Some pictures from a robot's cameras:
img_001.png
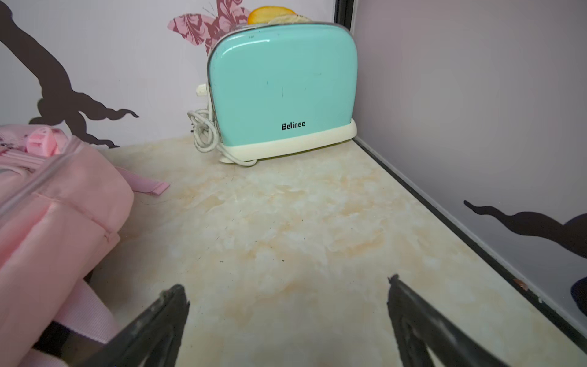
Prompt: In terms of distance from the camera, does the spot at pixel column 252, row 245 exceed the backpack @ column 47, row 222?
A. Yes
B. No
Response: A.

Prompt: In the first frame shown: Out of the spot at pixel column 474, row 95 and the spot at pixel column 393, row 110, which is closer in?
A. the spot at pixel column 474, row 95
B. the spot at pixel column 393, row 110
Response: A.

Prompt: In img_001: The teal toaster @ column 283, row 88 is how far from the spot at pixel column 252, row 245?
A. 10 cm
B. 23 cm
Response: B.

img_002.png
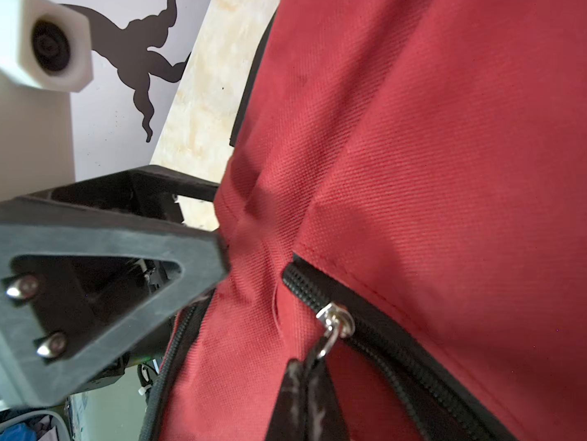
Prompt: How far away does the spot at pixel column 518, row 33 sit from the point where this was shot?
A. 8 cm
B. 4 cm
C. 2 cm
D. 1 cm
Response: A.

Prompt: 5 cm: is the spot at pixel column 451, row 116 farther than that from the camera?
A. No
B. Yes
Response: B.

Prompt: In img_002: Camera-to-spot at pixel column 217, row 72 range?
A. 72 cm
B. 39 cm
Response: B.

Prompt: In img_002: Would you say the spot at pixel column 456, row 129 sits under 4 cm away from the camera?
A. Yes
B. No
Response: B.

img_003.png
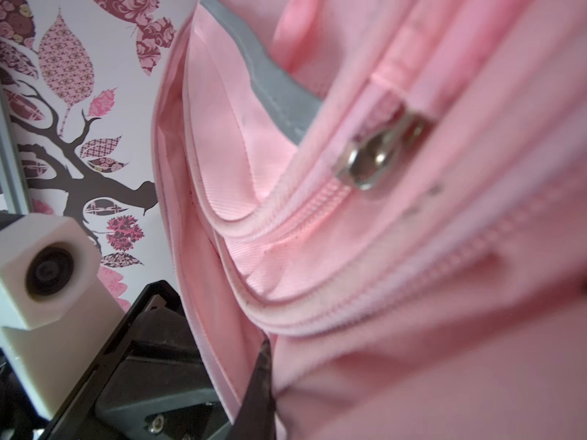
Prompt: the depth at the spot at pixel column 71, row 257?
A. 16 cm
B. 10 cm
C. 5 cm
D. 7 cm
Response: B.

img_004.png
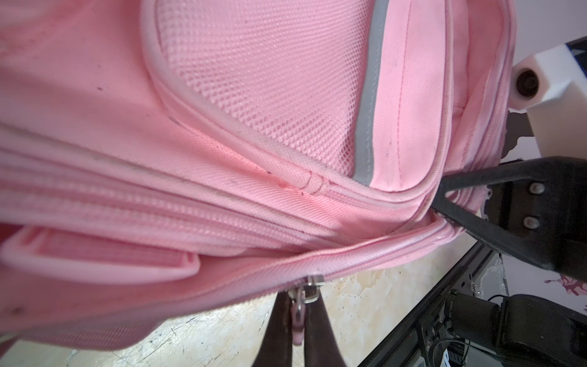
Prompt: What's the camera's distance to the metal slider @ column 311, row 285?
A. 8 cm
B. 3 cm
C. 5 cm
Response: A.

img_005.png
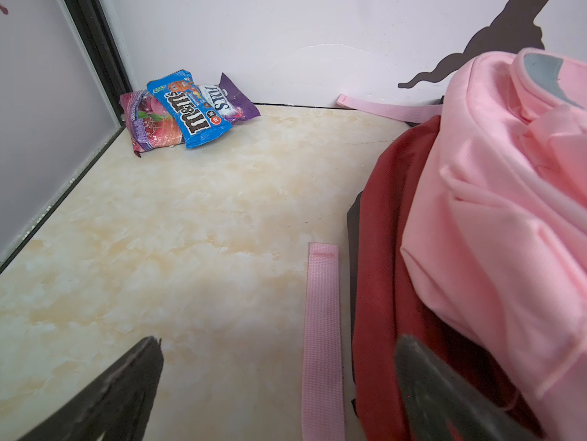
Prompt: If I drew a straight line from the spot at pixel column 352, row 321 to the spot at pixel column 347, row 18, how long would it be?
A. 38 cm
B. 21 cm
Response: A.

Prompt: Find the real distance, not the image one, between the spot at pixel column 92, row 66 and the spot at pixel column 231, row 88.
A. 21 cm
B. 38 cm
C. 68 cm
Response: A.

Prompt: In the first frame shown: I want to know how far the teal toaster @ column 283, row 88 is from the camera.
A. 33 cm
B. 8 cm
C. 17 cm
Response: A.

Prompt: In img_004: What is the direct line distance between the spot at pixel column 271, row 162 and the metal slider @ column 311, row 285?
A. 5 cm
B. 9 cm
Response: A.

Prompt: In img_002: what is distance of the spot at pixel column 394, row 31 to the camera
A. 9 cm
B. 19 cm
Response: A.

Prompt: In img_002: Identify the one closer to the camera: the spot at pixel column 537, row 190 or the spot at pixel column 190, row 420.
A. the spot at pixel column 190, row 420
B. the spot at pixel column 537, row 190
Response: B.

